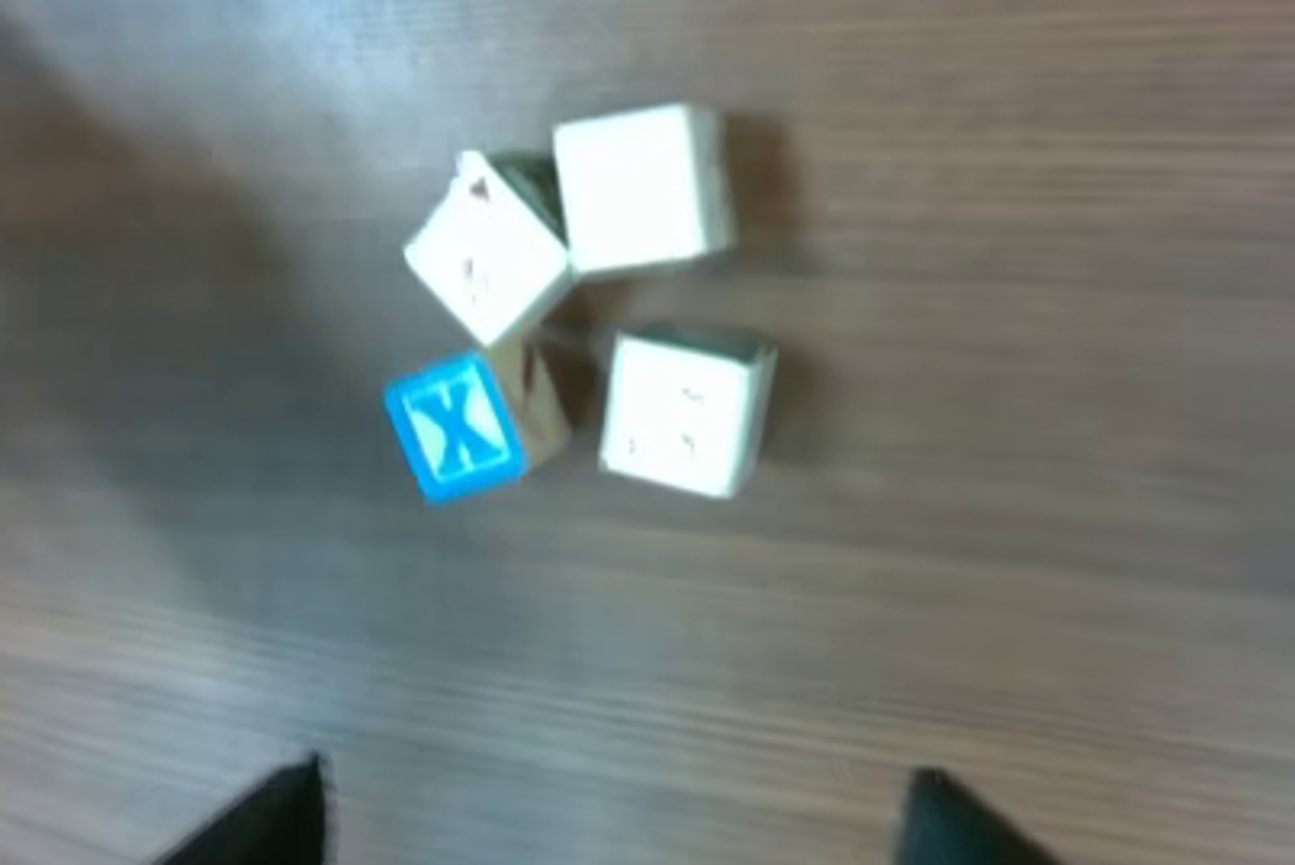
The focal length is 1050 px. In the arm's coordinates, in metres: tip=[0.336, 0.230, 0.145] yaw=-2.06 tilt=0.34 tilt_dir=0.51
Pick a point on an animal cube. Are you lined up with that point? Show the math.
Animal cube: at (692, 374)
Spot straight below the gripper: (816, 426)
Error right in the image ≈ -0.022 m
Error up in the image ≈ 0.016 m
Image right, in the arm's axes = (cos(yaw), sin(yaw)) = (cos(-2.06), sin(-2.06)) = (-0.470, -0.883)
Image up, in the arm's axes = (-sin(yaw), cos(yaw)) = (0.883, -0.470)
Move = error right × image right + error up × image up = -0.022 × (-0.470, -0.883) + 0.016 × (0.883, -0.470) = (0.024, 0.012) m
Goal = tip + move = (0.336, 0.230) + (0.024, 0.012) = (0.360, 0.242) m
Length of the move = √(0.024² + 0.012²) = 0.027 m
Lined up (within 0.02 m)? 0.027 ≥ 0.02, so no
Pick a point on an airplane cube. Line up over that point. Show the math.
Airplane cube: at (641, 159)
Spot straight below the gripper: (816, 426)
Error right in the image ≈ -0.034 m
Error up in the image ≈ 0.059 m
Image right, in the arm's axes = (cos(yaw), sin(yaw)) = (cos(-2.06), sin(-2.06)) = (-0.470, -0.883)
Image up, in the arm's axes = (-sin(yaw), cos(yaw)) = (0.883, -0.470)
Move = error right × image right + error up × image up = -0.034 × (-0.470, -0.883) + 0.059 × (0.883, -0.470) = (0.068, 0.002) m
Goal = tip + move = (0.336, 0.230) + (0.068, 0.002) = (0.404, 0.232) m
Length of the move = √(0.068² + 0.002²) = 0.068 m
Already lined up (within 0.02 m)? 0.068 ≥ 0.02, so no
